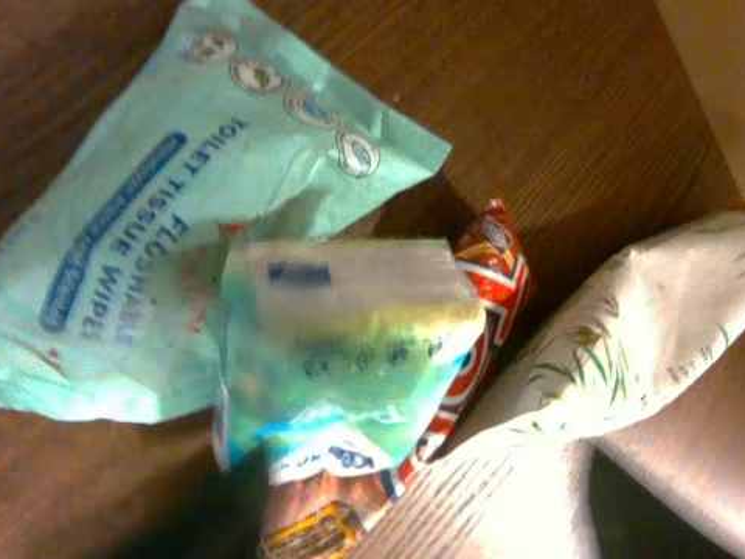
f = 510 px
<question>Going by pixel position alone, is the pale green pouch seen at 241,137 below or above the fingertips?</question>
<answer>In the image, the pale green pouch seen at 241,137 is above the fingertips.</answer>
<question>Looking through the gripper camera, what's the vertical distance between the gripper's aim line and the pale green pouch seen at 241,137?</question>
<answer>Offset is 0.053 m up.</answer>
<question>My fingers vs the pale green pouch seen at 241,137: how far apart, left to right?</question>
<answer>Approximately 0.041 m left.</answer>
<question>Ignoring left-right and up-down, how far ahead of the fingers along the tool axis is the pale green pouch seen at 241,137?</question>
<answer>0.043 m more.</answer>
